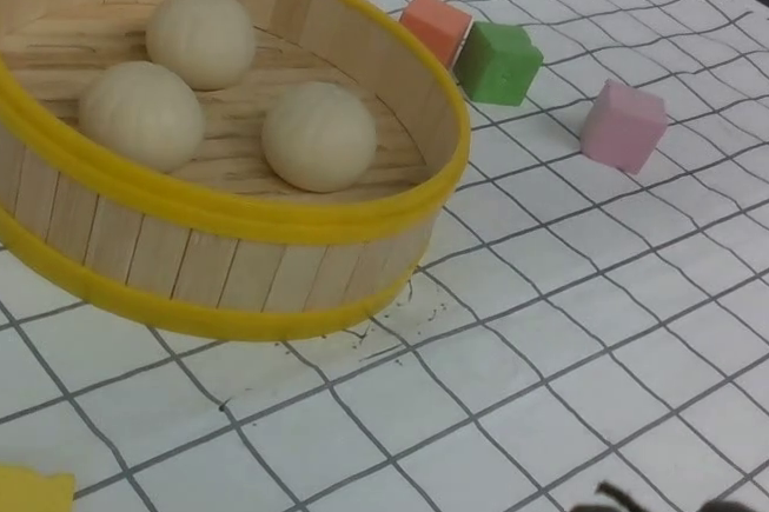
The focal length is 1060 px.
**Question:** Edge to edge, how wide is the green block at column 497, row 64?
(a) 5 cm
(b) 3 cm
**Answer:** a

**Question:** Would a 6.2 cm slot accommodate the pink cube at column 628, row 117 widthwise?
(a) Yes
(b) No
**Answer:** a

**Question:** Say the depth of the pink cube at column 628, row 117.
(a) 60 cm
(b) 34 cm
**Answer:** a

